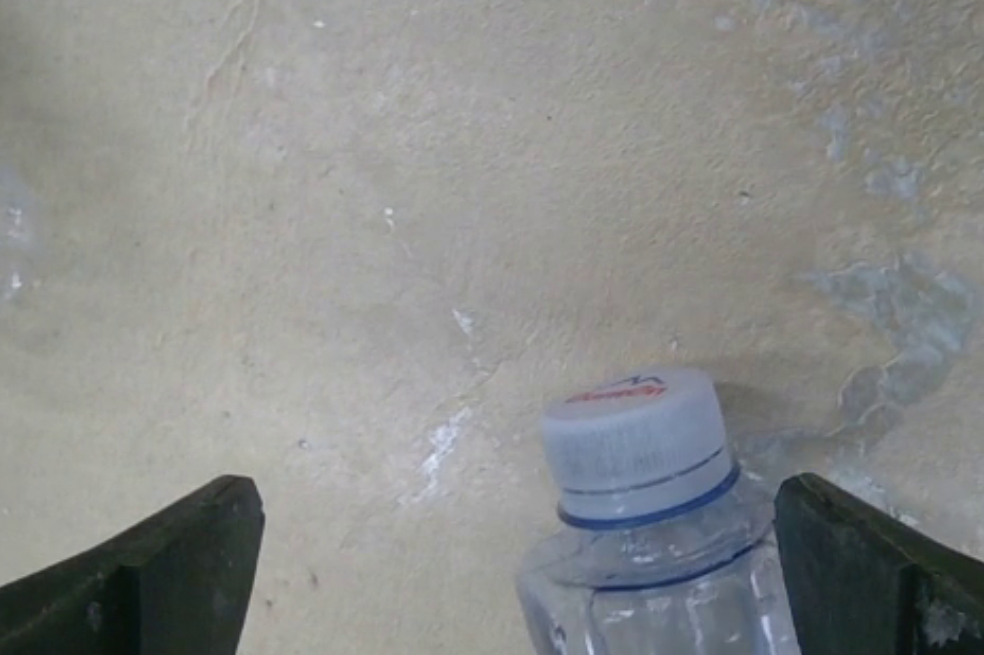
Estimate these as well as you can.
Prompt: Should you shift left or right to be lined up with the blue-labelled bottle at <656, 607>?
Response: I'd say right.

